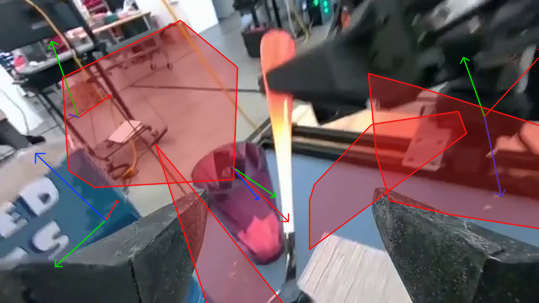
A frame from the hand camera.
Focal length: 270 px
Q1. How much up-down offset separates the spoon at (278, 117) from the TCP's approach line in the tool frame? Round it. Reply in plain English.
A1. In the gripper's frame, the spoon at (278, 117)'s up/down displacement from the approach line is 1 inch up.

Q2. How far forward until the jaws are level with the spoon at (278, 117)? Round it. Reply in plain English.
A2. In the gripper's forward direction, the gap from the tips to the spoon at (278, 117) measures 2 inches.

